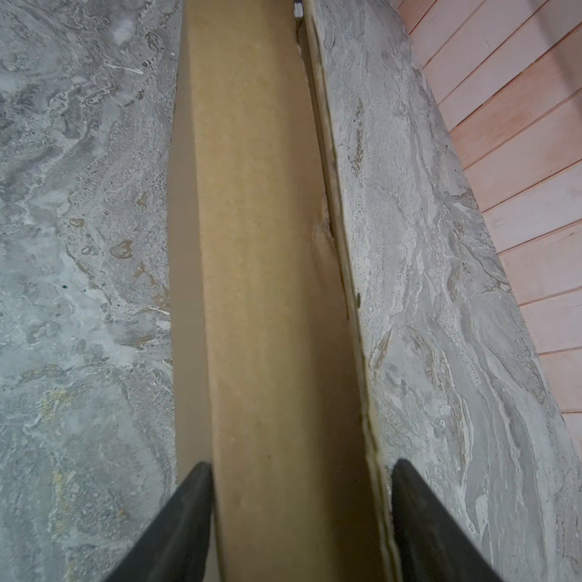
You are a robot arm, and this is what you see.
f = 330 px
whats the distance gripper tips -> the cardboard seen at (x=266, y=350)
Measure in cm. Roughly is fine. Answer in JSON. Answer: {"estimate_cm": 4}
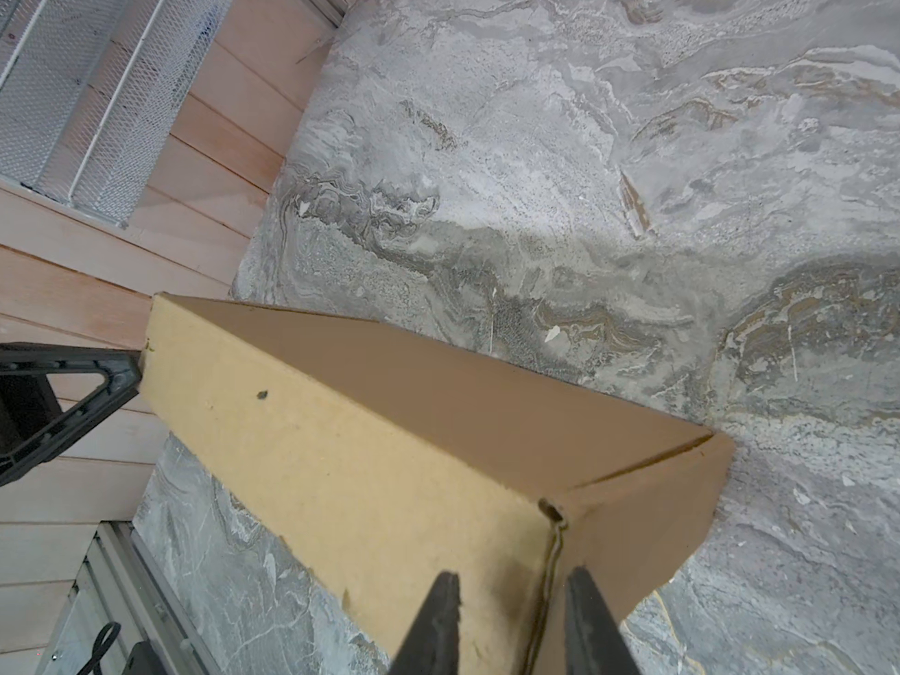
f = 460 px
whats the distance gripper tips -> the cardboard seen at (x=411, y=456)
Measure in cm. Roughly is fine. Answer in JSON. Answer: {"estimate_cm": 4}
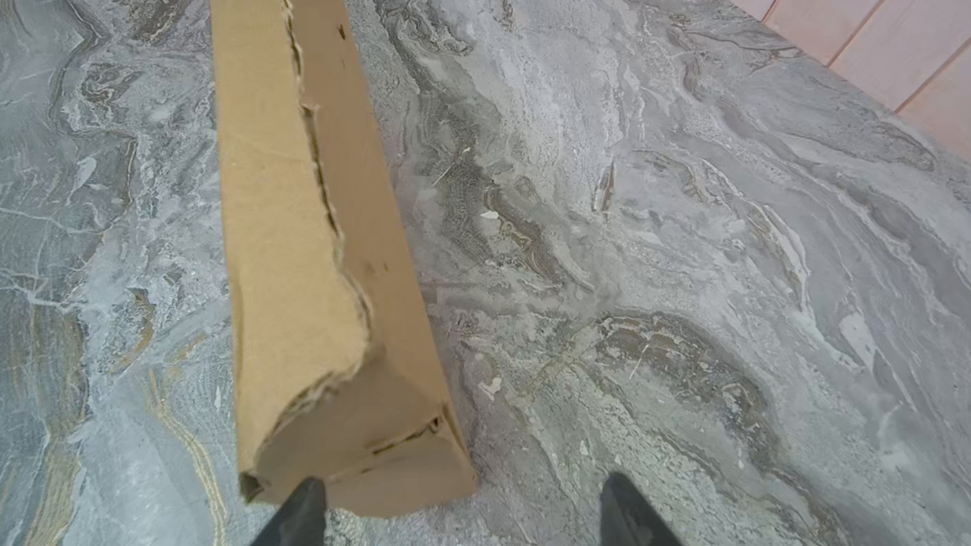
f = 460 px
whats the distance gripper tips -> the cardboard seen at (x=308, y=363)
Measure in cm. Roughly is fine. Answer in JSON. Answer: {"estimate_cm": 5}
